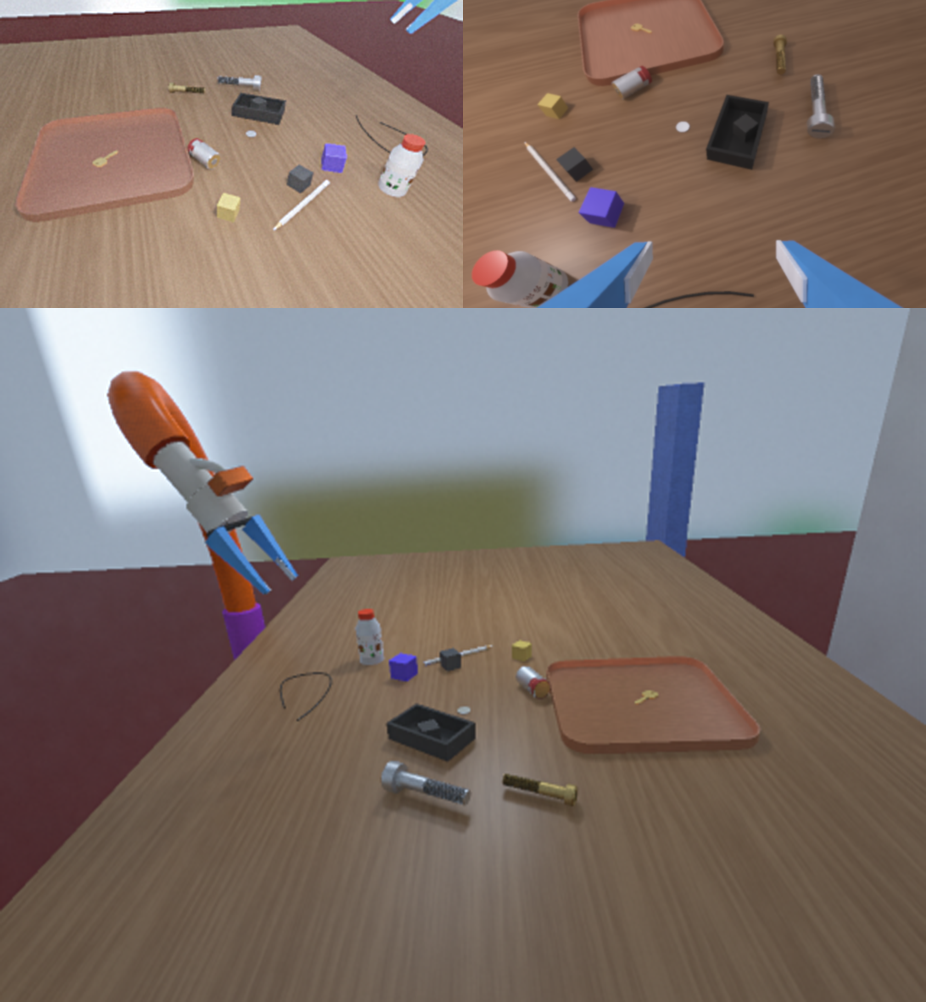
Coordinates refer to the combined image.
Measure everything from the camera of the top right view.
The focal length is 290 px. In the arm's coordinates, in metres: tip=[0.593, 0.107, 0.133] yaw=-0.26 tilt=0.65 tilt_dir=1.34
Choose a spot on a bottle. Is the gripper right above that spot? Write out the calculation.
Bottle: at (519, 278)
Spot straight below the gripper: (719, 305)
Offset right in the image ≈ -0.184 m
Offset up in the image ≈ 0.015 m
Image right, in the arm's axes = (cos(yaw), sin(yaw)) = (cos(-0.26), sin(-0.26)) = (0.966, -0.257)
Image up, in the arm's axes = (-sin(yaw), cos(yaw)) = (0.257, 0.966)
Move = offset right × image right + offset up × image up = -0.184 × (0.966, -0.257) + 0.015 × (0.257, 0.966) = (-0.174, 0.062) m
Target = tip + move = (0.593, 0.107) + (-0.174, 0.062) = (0.419, 0.169) m
Length of the move = √((-0.174)² + 0.062²) = 0.185 m
Lined up (within 0.02 m)? 0.185 ≥ 0.02, so no
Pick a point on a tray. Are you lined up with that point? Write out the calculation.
Tray: at (732, 140)
Spot straight below the gripper: (719, 305)
Offset right in the image ≈ 0.027 m
Offset up in the image ≈ 0.229 m
Image right, in the arm's axes = (cos(yaw), sin(yaw)) = (cos(-0.26), sin(-0.26)) = (0.966, -0.257)
Image up, in the arm's axes = (-sin(yaw), cos(yaw)) = (0.257, 0.966)
Move = offset right × image right + offset up × image up = 0.027 × (0.966, -0.257) + 0.229 × (0.257, 0.966) = (0.085, 0.214) m
Target = tip + move = (0.593, 0.107) + (0.085, 0.214) = (0.678, 0.321) m
Length of the move = √(0.085² + 0.214²) = 0.230 m
Lined up (within 0.02 m)? 0.230 ≥ 0.02, so no
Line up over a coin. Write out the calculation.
Coin: at (683, 127)
Spot straight below the gripper: (719, 305)
Offset right in the image ≈ -0.050 m
Offset up in the image ≈ 0.260 m
Image right, in the arm's axes = (cos(yaw), sin(yaw)) = (cos(-0.26), sin(-0.26)) = (0.966, -0.257)
Image up, in the arm's axes = (-sin(yaw), cos(yaw)) = (0.257, 0.966)
Move = offset right × image right + offset up × image up = -0.050 × (0.966, -0.257) + 0.260 × (0.257, 0.966) = (0.019, 0.264) m
Target = tip + move = (0.593, 0.107) + (0.019, 0.264) = (0.612, 0.371) m
Length of the move = √(0.019² + 0.264²) = 0.265 m
Lined up already (within 0.02 m)? 0.265 ≥ 0.02, so no
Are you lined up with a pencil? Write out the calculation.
Pencil: at (550, 172)
Spot straight below the gripper: (719, 305)
Offset right in the image ≈ -0.240 m
Offset up in the image ≈ 0.177 m
Image right, in the arm's axes = (cos(yaw), sin(yaw)) = (cos(-0.26), sin(-0.26)) = (0.966, -0.257)
Image up, in the arm's axes = (-sin(yaw), cos(yaw)) = (0.257, 0.966)
Move = offset right × image right + offset up × image up = -0.240 × (0.966, -0.257) + 0.177 × (0.257, 0.966) = (-0.186, 0.233) m
Target = tip + move = (0.593, 0.107) + (-0.186, 0.233) = (0.407, 0.340) m
Length of the move = √((-0.186)² + 0.233²) = 0.298 m
Lined up (within 0.02 m)? 0.298 ≥ 0.02, so no
